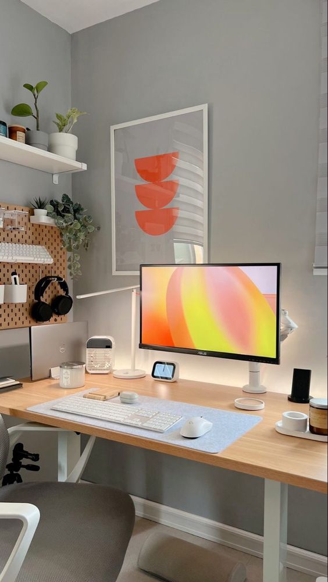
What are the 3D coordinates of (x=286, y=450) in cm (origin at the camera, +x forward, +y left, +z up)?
(115, -31, -41)

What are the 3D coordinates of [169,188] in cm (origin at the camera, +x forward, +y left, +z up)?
(207, -3, 47)

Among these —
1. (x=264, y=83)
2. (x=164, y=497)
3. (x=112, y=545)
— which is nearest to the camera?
(x=112, y=545)

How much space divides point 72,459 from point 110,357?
0.47 meters

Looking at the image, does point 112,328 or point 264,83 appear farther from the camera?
point 112,328

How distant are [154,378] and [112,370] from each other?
0.26m

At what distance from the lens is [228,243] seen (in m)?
1.93

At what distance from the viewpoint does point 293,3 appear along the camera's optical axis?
1.74m

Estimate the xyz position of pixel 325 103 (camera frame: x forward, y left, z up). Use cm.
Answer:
(77, -28, 32)

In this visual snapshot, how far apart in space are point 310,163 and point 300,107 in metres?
0.22

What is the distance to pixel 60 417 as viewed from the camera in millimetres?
1460

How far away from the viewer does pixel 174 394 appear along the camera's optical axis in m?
1.72

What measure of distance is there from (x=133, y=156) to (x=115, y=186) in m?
0.17

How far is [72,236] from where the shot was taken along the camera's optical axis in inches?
87.2

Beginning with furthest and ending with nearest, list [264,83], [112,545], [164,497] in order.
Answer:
1. [164,497]
2. [264,83]
3. [112,545]

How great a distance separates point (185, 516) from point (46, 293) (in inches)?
48.9

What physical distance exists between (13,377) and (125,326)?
1.90ft

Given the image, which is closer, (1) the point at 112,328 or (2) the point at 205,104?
(2) the point at 205,104

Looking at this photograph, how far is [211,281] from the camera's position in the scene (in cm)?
176

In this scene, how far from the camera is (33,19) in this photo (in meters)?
2.21

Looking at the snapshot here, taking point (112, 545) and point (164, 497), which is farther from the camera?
point (164, 497)

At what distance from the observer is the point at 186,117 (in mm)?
2016

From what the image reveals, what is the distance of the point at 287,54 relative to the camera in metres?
1.75
